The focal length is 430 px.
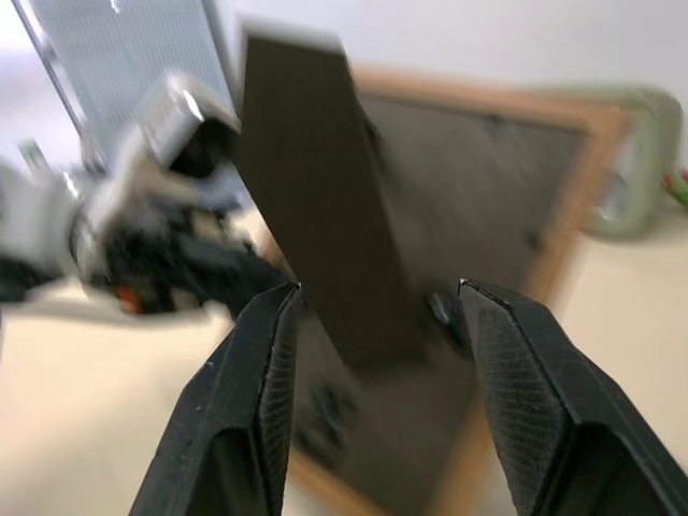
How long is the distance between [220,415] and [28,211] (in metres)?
0.24

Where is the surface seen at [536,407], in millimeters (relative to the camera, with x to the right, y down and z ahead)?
(31, 23, 65)

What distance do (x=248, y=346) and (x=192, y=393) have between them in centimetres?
1.1

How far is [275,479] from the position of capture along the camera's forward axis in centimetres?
6.6

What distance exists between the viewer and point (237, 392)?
0.06 meters

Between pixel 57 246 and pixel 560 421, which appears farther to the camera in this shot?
pixel 57 246

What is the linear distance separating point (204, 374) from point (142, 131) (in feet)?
0.57

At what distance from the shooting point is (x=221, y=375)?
0.07 metres

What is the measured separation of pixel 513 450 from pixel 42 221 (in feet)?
0.86

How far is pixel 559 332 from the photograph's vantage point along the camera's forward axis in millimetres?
71

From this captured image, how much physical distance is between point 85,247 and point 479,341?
212 mm

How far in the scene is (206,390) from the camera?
2.48 inches

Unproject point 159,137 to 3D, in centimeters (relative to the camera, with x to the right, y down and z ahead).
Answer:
(-8.5, -5.8, 20.0)

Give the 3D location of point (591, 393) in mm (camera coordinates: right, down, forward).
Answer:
(37, 20, 60)

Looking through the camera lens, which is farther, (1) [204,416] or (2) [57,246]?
(2) [57,246]

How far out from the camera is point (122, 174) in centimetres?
20.8

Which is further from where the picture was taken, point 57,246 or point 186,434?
point 57,246

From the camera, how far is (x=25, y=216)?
0.24m

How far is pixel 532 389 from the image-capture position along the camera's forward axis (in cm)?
6.6

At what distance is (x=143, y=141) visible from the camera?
202 mm
